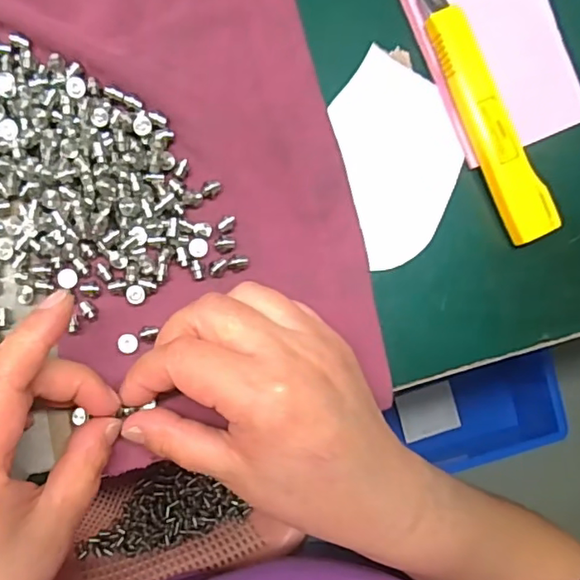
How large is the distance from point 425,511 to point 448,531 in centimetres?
1.8

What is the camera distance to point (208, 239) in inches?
10.22

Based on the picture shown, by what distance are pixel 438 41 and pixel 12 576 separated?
11.58 inches

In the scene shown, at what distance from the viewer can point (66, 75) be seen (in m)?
0.252

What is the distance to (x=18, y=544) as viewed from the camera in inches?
7.13

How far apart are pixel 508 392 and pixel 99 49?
100.3 cm

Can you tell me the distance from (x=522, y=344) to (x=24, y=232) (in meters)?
0.241

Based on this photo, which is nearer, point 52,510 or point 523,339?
point 52,510

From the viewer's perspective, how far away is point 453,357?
28.6 centimetres

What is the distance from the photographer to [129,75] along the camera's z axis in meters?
0.261

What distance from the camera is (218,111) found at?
0.883 ft

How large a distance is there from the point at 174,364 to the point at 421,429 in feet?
3.025

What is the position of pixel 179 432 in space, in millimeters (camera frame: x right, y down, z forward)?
(-47, 60, 226)

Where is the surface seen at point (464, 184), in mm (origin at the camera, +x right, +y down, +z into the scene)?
(81, -47, 297)

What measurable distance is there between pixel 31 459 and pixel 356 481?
14.1cm

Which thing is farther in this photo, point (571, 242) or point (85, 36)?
point (571, 242)

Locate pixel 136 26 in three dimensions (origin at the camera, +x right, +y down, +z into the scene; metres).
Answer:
(-0.071, -0.116, 0.268)

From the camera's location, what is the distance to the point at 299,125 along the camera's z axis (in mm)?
278

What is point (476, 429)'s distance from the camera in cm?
106.6

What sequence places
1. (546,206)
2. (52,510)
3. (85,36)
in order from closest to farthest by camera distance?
(52,510), (85,36), (546,206)

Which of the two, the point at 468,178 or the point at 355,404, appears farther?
the point at 468,178

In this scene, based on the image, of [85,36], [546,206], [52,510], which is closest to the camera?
[52,510]

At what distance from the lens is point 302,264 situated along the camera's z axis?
27.1 cm
